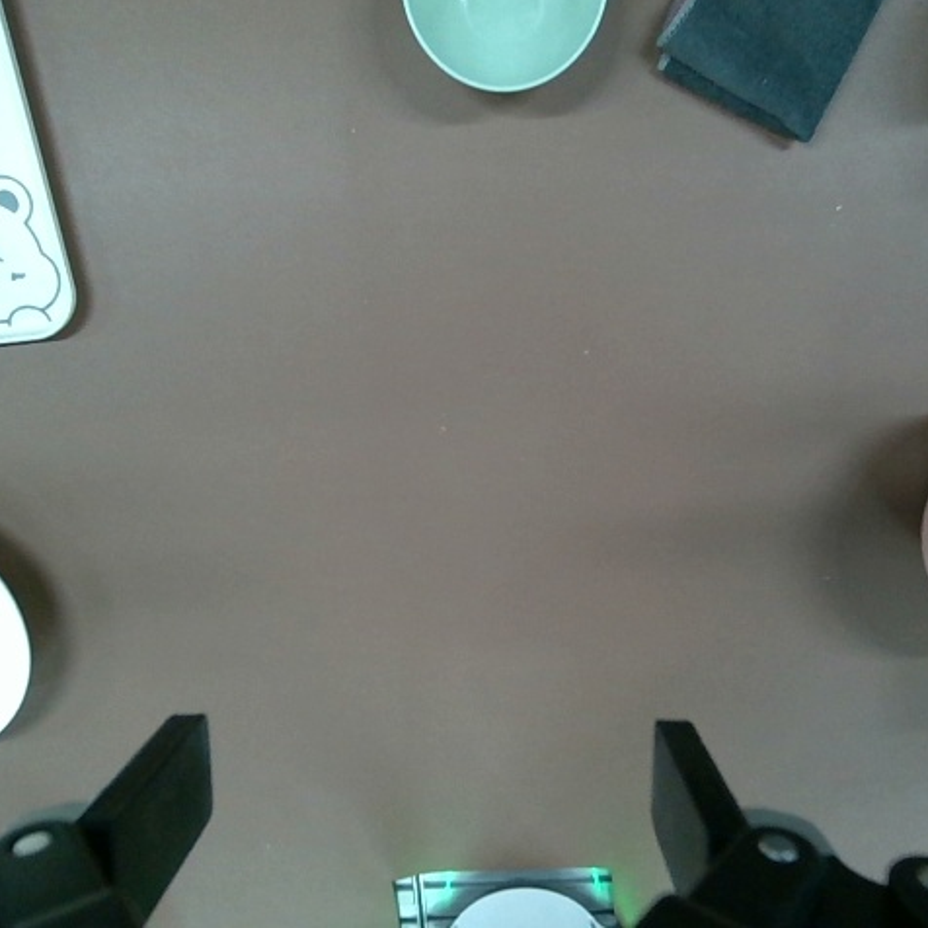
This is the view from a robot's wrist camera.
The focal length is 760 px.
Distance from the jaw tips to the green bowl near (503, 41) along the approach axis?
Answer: Around 34.4cm.
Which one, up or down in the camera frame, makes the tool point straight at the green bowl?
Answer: Up.
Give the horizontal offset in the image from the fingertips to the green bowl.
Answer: Right 2.4cm.
